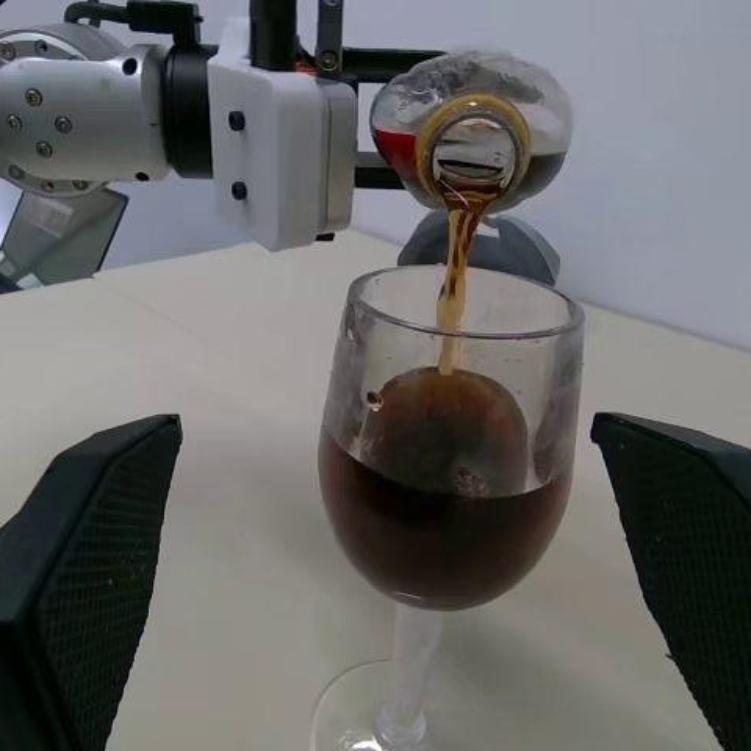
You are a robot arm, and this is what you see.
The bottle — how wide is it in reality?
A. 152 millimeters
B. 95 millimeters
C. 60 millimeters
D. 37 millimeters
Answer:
D.
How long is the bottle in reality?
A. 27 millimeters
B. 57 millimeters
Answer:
B.
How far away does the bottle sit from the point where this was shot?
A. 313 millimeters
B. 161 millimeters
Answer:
B.
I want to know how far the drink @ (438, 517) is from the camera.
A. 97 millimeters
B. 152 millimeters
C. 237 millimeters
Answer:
B.
